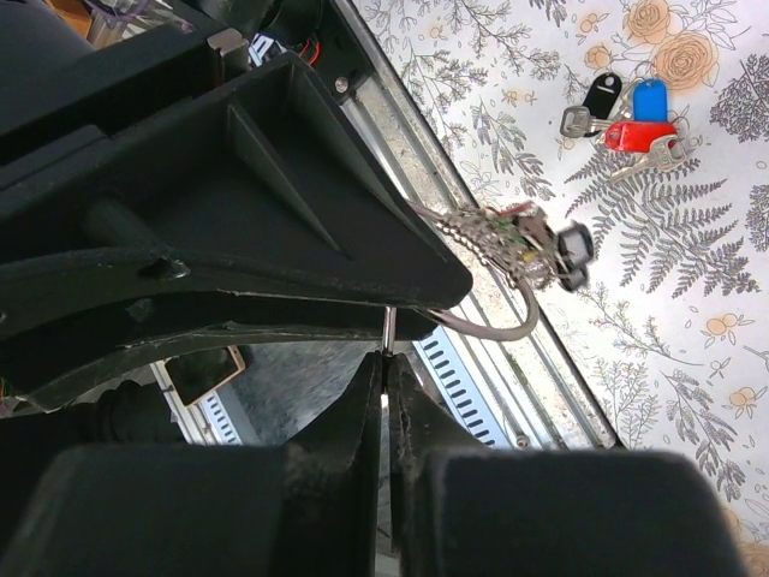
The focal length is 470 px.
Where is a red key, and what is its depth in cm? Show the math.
Pixel: (626, 137)
Endpoints: (641, 122), (641, 152)
Size in the image = 152 - 122 = 30 px
Physical size ≈ 2.2 cm
Distance = focal length × physical size / size in the image = 470 × 2.2 / 30 = 34.5 cm
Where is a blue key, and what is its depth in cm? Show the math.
Pixel: (650, 96)
Endpoints: (650, 79), (650, 122)
Size in the image = 122 - 79 = 43 px
Physical size ≈ 3.0 cm
Distance = focal length × physical size / size in the image = 470 × 3.0 / 43 = 32.8 cm
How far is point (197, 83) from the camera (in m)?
0.123
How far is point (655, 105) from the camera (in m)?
0.343
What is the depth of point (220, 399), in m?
0.674
